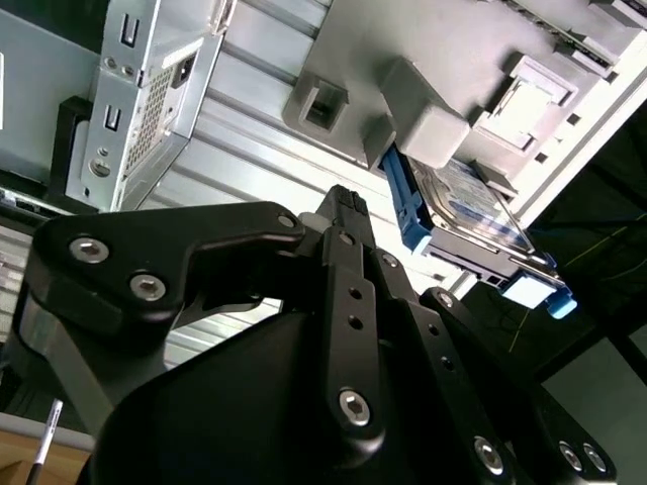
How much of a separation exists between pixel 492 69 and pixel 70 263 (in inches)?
13.25

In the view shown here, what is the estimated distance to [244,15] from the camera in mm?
301

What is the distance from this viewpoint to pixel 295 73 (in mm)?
326

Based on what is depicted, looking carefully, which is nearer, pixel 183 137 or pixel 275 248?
pixel 275 248

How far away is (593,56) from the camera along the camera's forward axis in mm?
290

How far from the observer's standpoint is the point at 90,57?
17.2cm

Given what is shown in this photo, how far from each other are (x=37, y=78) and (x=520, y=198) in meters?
0.388

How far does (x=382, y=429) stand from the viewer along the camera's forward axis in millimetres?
64

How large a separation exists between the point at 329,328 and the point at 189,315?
0.037m

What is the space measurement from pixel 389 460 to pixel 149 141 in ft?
0.896

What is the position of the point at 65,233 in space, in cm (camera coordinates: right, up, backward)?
(-4.7, 0.1, -7.3)

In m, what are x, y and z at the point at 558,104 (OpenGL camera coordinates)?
(0.193, 0.112, -0.324)

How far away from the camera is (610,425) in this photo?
1.539m

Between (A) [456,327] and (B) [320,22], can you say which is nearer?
(A) [456,327]

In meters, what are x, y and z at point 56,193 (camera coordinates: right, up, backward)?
(-0.132, 0.023, -0.196)

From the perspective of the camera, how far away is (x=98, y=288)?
6.6cm

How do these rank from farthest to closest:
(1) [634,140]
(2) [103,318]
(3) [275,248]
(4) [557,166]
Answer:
(1) [634,140]
(4) [557,166]
(3) [275,248]
(2) [103,318]

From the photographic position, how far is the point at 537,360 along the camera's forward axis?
177.2cm

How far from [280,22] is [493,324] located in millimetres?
1615

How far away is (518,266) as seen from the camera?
0.241 m

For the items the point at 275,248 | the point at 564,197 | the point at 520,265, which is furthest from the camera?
the point at 564,197

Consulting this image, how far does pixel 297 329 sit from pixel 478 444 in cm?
4.0

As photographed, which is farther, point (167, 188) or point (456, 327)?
point (167, 188)
